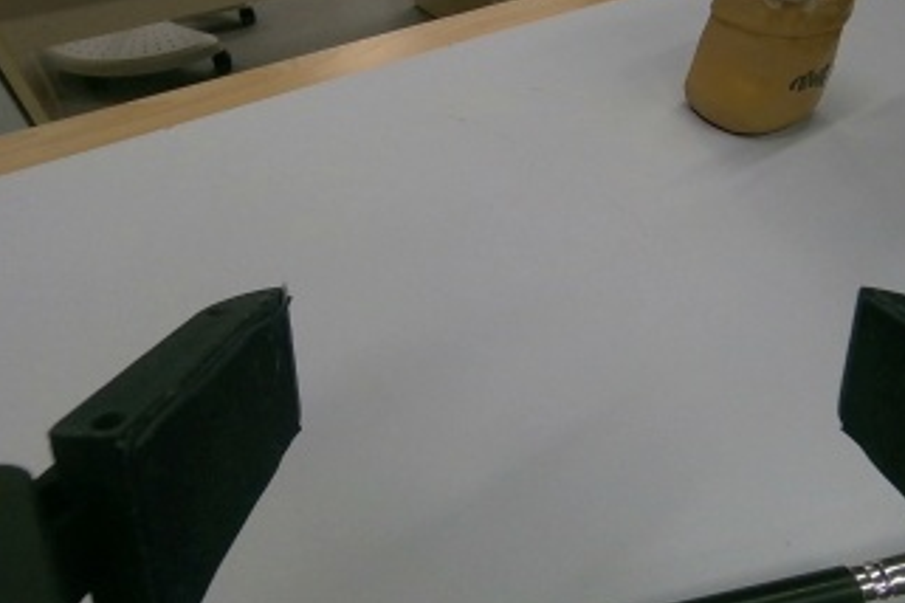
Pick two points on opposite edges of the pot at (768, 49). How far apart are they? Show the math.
Real span ≈ 7.4 cm
Opposite edges: (709, 15), (834, 60)
Apparent span = √((834 − 709)² + (60 − 15)²) = 133 px
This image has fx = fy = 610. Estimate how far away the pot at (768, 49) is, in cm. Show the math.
Distance = focal length × real span / apparent span = 610 × 7.4 / 133 = 33.9 cm
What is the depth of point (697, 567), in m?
0.185
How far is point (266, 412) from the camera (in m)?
0.082
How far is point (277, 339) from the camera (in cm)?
8.5
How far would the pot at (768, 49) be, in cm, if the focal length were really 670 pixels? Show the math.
Distance = focal length × real span / apparent span = 670 × 7.4 / 133 = 37.3 cm
